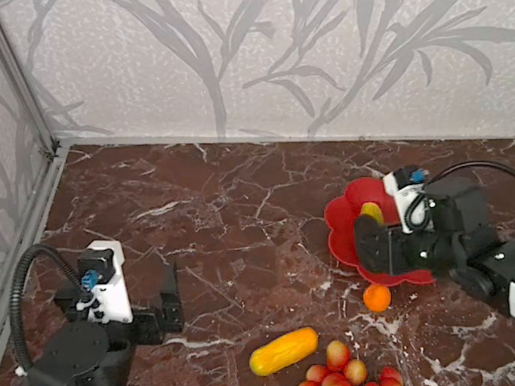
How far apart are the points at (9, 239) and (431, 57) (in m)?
0.929
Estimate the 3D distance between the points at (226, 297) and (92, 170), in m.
0.432
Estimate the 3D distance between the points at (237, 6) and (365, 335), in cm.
63.7
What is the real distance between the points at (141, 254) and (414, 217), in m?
0.543
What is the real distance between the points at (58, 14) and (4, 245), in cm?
46.3
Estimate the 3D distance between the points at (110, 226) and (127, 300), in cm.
51.6
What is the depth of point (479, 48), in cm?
110.9
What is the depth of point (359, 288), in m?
1.002
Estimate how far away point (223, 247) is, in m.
1.068
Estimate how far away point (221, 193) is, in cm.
115.2
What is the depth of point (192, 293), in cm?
99.9
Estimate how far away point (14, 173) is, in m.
1.150
